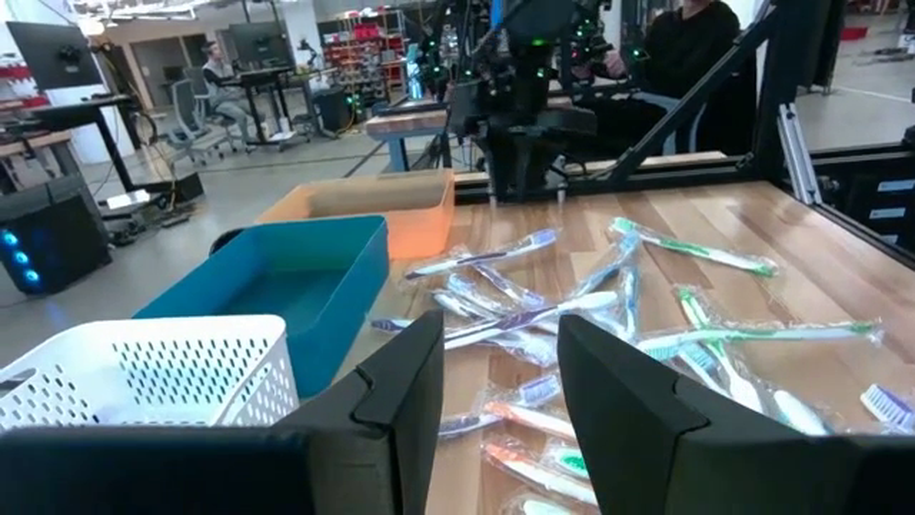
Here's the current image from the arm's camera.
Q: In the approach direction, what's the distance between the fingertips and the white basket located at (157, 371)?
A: 8.7 in.
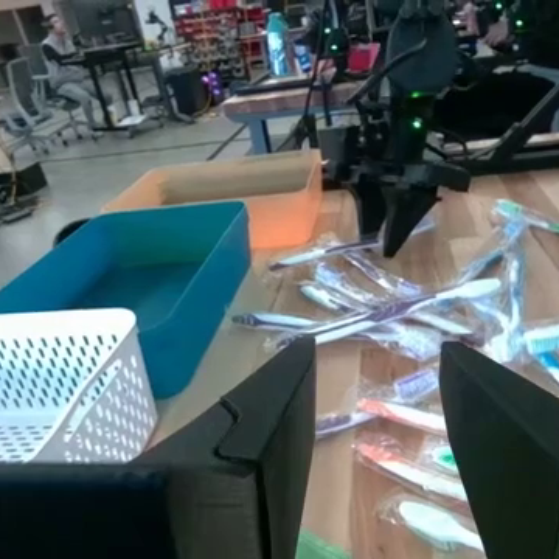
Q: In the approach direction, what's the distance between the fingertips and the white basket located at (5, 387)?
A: 9.0 in.
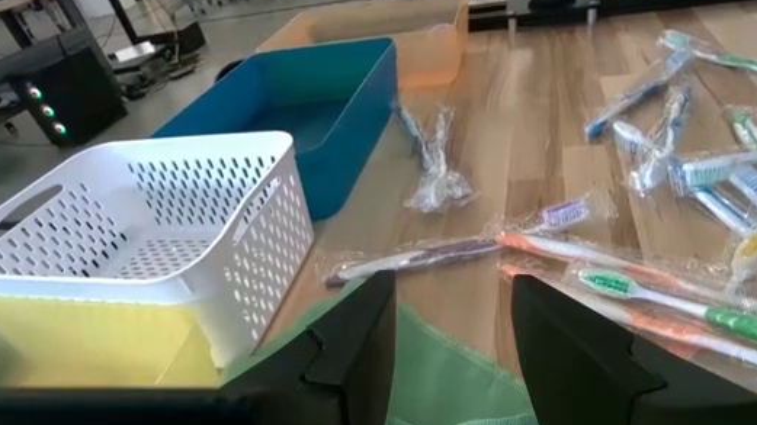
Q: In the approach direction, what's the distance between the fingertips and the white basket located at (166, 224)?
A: 11.1 in.
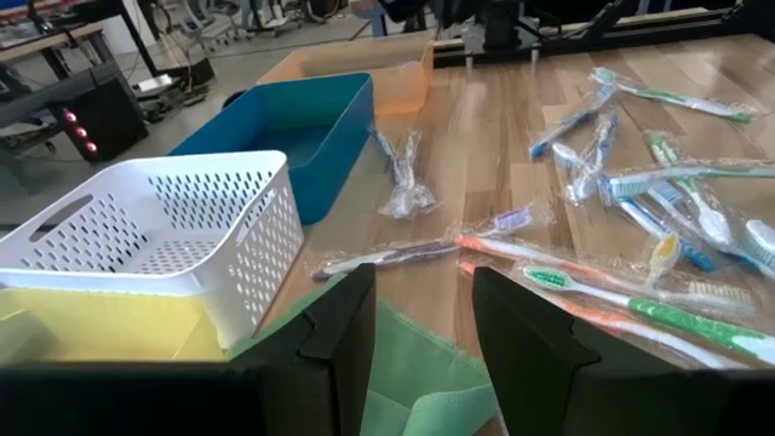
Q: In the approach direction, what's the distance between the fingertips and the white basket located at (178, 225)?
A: 11.0 in.
